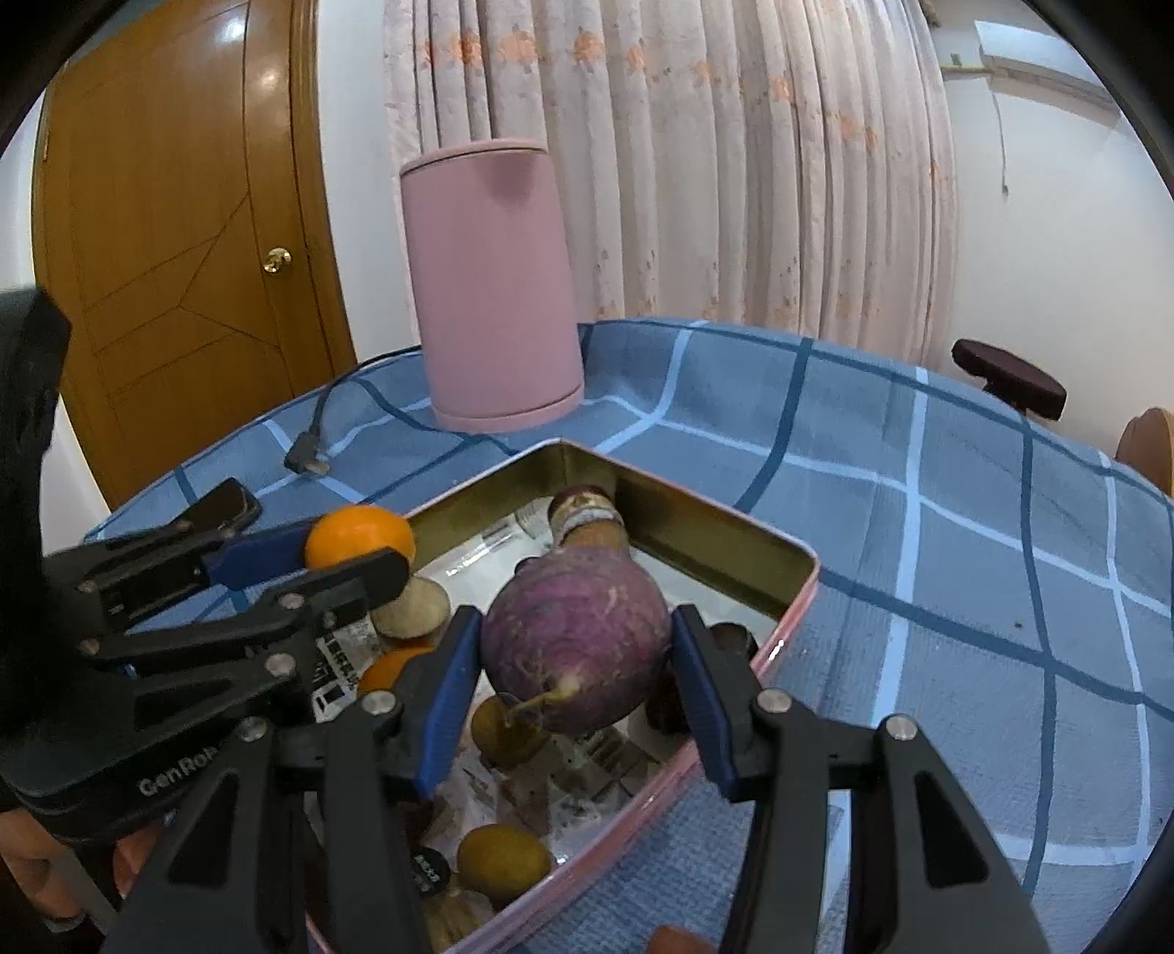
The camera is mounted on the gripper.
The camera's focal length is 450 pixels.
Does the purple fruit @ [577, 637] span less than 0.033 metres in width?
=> No
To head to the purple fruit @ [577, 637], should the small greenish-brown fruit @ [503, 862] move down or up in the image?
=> Up
